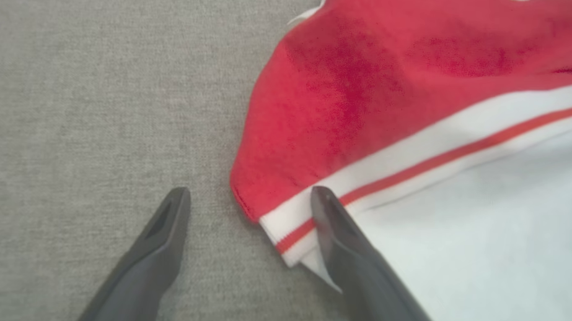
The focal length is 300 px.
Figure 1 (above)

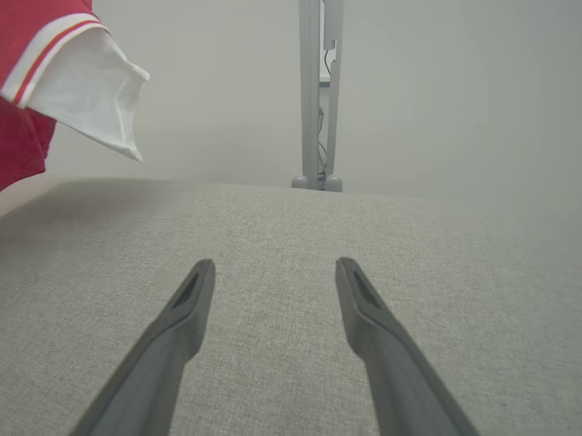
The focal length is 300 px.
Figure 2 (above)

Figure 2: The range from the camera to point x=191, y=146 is 717 mm.
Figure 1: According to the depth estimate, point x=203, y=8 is 167 mm from the camera.
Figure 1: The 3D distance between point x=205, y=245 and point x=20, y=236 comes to 58 mm.
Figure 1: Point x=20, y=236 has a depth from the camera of 86 mm.
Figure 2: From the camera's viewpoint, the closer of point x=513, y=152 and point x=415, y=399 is point x=415, y=399.
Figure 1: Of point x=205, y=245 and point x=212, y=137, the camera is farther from point x=212, y=137.
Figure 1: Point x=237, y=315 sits 90 mm from the camera.
